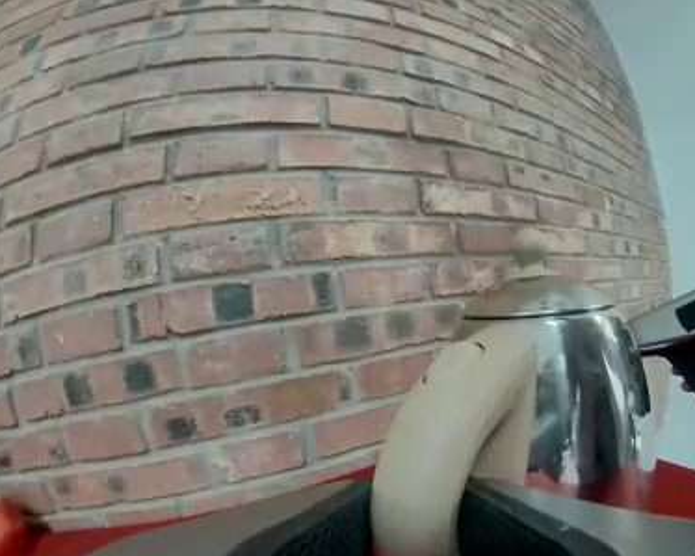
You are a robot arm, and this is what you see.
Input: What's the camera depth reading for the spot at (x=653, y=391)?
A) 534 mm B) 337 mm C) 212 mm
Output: A) 534 mm
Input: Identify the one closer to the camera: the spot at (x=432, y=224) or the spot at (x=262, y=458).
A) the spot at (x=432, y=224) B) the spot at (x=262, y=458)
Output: B) the spot at (x=262, y=458)
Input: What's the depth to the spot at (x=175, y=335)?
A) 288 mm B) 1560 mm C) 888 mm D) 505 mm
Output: A) 288 mm
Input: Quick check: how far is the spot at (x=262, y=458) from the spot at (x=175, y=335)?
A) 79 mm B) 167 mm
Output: B) 167 mm
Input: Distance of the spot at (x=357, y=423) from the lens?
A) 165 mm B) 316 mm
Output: B) 316 mm
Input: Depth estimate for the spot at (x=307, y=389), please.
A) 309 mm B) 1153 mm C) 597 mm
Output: A) 309 mm
